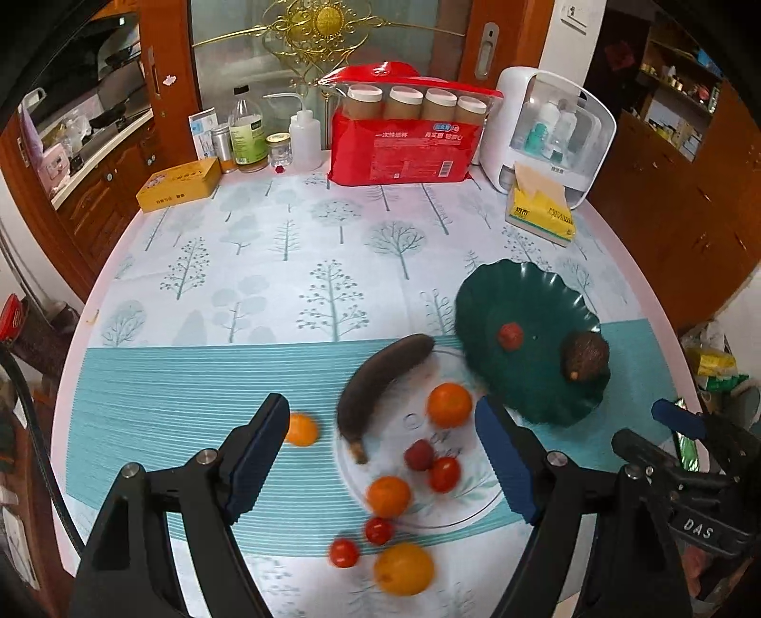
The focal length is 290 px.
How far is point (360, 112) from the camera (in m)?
0.367
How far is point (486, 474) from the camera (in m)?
0.258
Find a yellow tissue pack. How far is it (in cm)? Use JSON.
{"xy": [540, 212], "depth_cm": 44.4}
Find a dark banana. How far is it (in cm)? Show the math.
Pixel: (381, 385)
Opposite edges: (345, 441), (409, 335)
Apparent span = √((409 − 345)² + (441 − 335)²) = 124 px
Physical span ≈ 12.5 cm
Depth = focal length × physical span / apparent span = 290 × 12.5 / 124 = 29.2 cm
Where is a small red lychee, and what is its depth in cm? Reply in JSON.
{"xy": [510, 335], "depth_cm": 31.5}
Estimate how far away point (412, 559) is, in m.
0.176
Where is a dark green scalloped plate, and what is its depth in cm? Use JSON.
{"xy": [504, 295], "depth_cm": 38.1}
